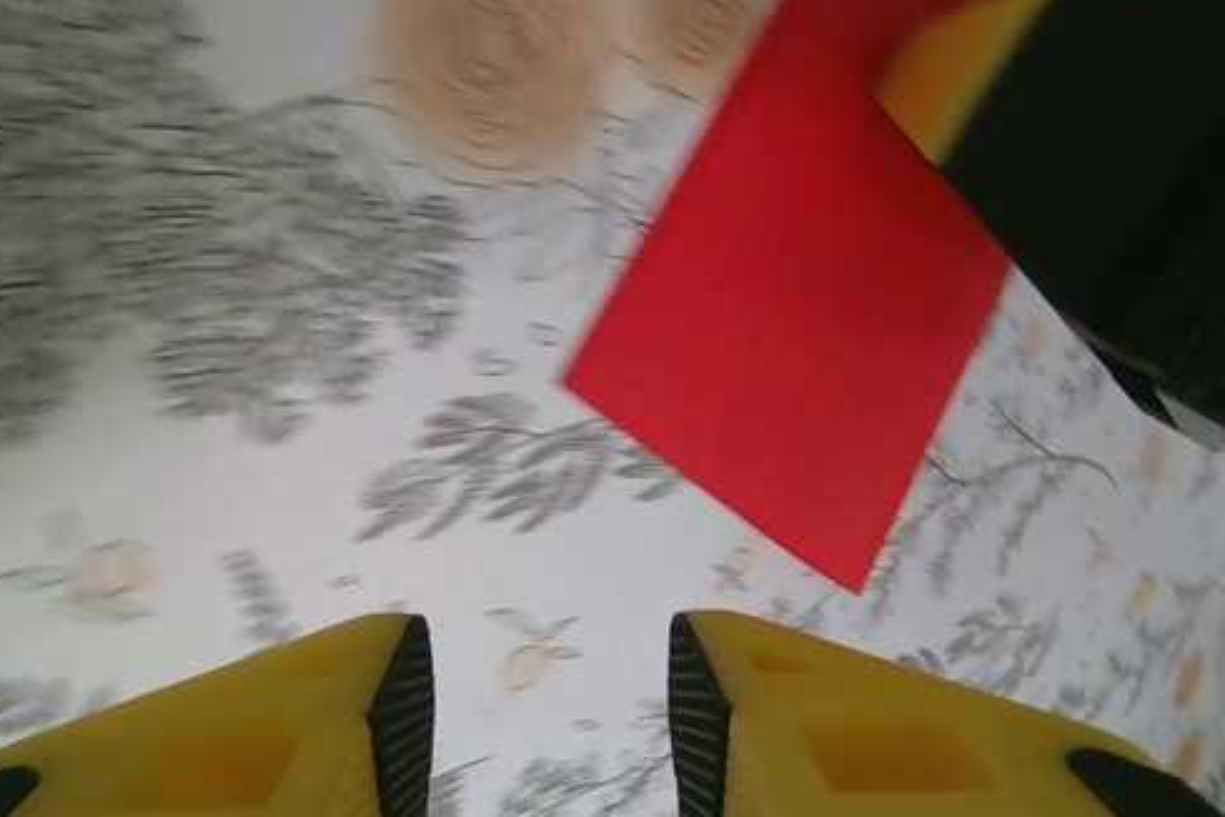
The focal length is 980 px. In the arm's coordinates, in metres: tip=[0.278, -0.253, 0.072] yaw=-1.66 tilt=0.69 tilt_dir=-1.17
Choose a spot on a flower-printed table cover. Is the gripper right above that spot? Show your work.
Flower-printed table cover: pixel (226, 71)
Going straight down, the gripper lands at: (313, 492)
Gap right in the image ≈ -0.009 m
Gap up in the image ≈ 0.058 m
Image right, in the arm's axes = (cos(yaw), sin(yaw)) = (cos(-1.66), sin(-1.66)) = (-0.089, -0.996)
Image up, in the arm's axes = (-sin(yaw), cos(yaw)) = (0.996, -0.089)
Move = gap right · image right + gap up · image up = -0.009 · (-0.089, -0.996) + 0.058 · (0.996, -0.089) = (0.059, 0.004) m
Target = tip + move = (0.278, -0.253) + (0.059, 0.004) = (0.337, -0.249) m
Length of the move = √(0.059² + 0.004²) = 0.059 m
Lined up (within 0.02 m)? 0.059 ≥ 0.02, so no
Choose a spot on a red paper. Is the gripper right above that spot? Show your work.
Red paper: pixel (782, 344)
Going straight down, the gripper lands at: (313, 492)
Gap right in the image ≈ 0.099 m
Gap up in the image ≈ 0.009 m
Image right, in the arm's axes = (cos(yaw), sin(yaw)) = (cos(-1.66), sin(-1.66)) = (-0.089, -0.996)
Image up, in the arm's axes = (-sin(yaw), cos(yaw)) = (0.996, -0.089)
Move = gap right · image right + gap up · image up = 0.099 · (-0.089, -0.996) + 0.009 · (0.996, -0.089) = (0.000, -0.099) m
Target = tip + move = (0.278, -0.253) + (0.000, -0.099) = (0.278, -0.352) m
Length of the move = √(0.000² + (-0.099)²) = 0.099 m
Lined up (within 0.02 m)? 0.099 ≥ 0.02, so no
